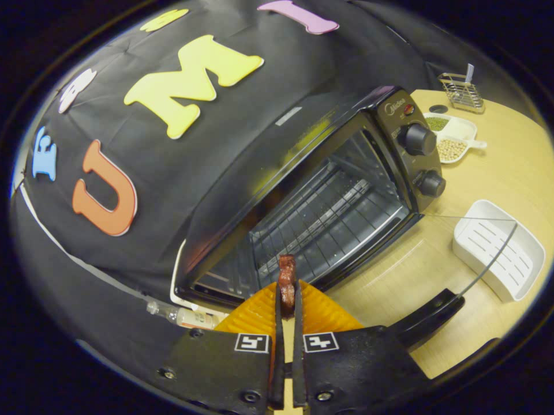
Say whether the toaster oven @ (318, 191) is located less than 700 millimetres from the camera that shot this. Yes.
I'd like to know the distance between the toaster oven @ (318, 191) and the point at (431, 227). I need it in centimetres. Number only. 23.5
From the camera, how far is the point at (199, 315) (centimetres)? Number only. 36.4
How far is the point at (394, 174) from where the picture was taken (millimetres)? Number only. 162
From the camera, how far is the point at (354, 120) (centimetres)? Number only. 12.0
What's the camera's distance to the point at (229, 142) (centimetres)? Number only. 46.3
